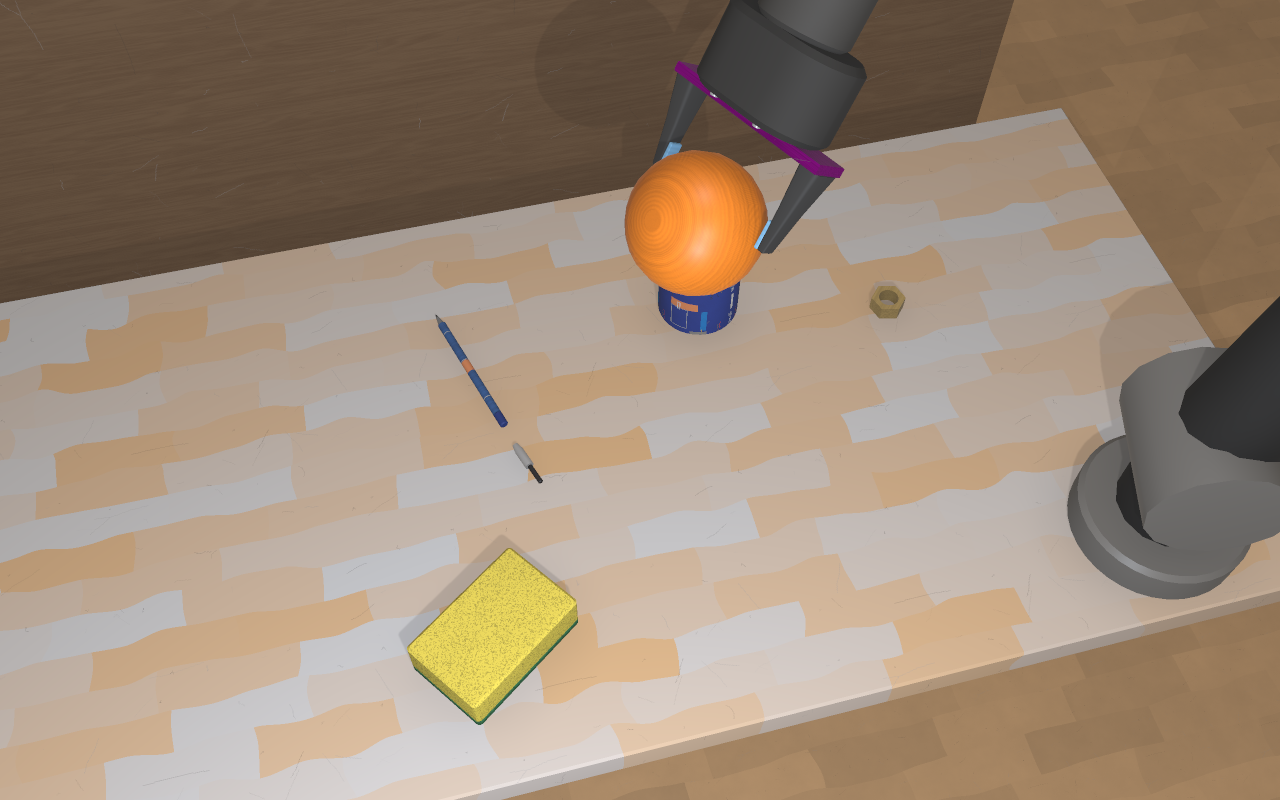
Comparing how far the sponge near column 493, row 635 and the nut near column 887, row 295 are from the camera, the nearer is the sponge.
The distance from the camera to pixel column 663, row 390 comes out to 103 centimetres.
Looking at the plug near column 526, row 461 and pixel column 1195, row 475, the camera sits closer to pixel column 1195, row 475.
The pen near column 472, row 373 sits 103 centimetres from the camera.
In camera coordinates, pixel column 562, row 787 has a depth of 150 centimetres.
Looking at pixel column 1134, row 161 and pixel column 1077, row 496, what sits nearer the lens is pixel column 1077, row 496.
